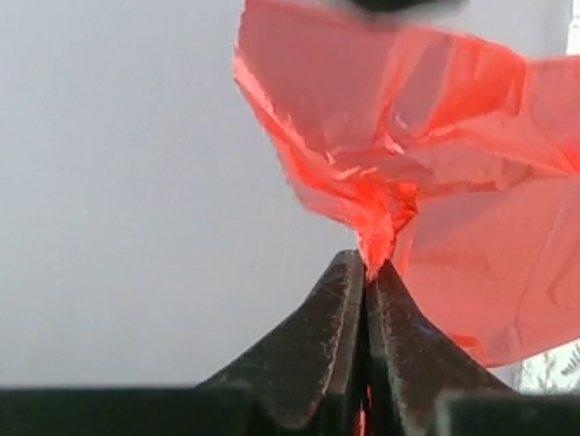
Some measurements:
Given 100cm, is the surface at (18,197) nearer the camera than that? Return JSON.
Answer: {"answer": true}
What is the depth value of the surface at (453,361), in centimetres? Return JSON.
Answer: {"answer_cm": 8.6}
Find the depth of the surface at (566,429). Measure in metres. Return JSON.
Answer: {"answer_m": 0.032}
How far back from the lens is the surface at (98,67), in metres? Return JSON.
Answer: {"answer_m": 0.584}
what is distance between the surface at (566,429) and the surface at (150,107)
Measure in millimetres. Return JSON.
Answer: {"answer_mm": 584}
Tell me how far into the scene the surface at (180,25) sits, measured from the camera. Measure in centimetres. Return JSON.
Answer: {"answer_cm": 59.0}
